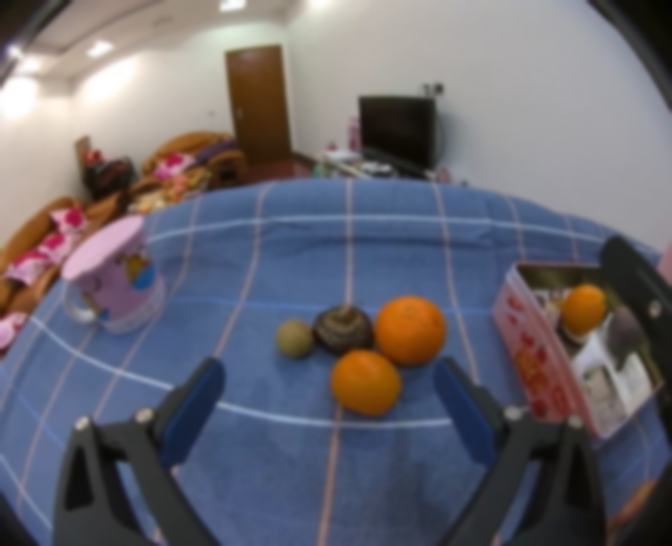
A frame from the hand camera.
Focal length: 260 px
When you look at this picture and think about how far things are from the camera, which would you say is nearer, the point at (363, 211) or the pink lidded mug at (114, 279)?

The pink lidded mug at (114, 279)

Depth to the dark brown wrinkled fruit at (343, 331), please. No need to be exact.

Approximately 16 centimetres

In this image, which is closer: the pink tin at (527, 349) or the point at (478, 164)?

The pink tin at (527, 349)

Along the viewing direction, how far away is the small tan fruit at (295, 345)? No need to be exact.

Approximately 16 centimetres

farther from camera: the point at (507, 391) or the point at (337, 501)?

The point at (507, 391)

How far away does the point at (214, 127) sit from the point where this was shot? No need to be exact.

Approximately 307 centimetres

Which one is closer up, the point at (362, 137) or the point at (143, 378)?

The point at (143, 378)

